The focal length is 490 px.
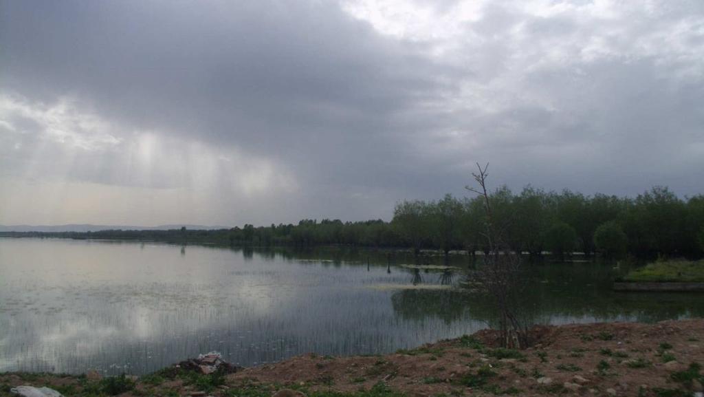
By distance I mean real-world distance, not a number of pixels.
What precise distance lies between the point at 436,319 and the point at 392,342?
16.3 ft

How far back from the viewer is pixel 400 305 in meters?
25.9

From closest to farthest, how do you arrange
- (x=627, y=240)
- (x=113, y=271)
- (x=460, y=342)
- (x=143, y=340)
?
(x=460, y=342), (x=143, y=340), (x=113, y=271), (x=627, y=240)

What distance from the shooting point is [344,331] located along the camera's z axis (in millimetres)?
18938

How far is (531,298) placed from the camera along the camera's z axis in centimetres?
2642

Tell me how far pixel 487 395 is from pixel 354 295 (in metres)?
22.6

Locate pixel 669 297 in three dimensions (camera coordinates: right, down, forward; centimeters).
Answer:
(1740, 543, 2695)

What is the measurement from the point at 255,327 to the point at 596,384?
14178 millimetres

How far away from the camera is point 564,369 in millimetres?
8750

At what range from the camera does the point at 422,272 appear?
157 ft

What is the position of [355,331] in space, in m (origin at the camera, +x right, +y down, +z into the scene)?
(0.12, 5.13, 18.89)

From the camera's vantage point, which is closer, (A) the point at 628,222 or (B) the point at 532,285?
(B) the point at 532,285

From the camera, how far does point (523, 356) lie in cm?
1010

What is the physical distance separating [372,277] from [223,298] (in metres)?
16.6

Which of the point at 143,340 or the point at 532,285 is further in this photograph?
the point at 532,285

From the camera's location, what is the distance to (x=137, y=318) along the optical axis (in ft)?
70.6

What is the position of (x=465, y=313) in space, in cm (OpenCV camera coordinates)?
(519, 527, 2256)

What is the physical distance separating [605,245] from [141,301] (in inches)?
1835

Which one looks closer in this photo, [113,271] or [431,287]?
[431,287]

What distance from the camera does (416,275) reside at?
144 feet

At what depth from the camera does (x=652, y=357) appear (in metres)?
9.30

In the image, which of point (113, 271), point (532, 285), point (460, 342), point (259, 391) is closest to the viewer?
point (259, 391)

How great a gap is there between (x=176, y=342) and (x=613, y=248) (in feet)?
164
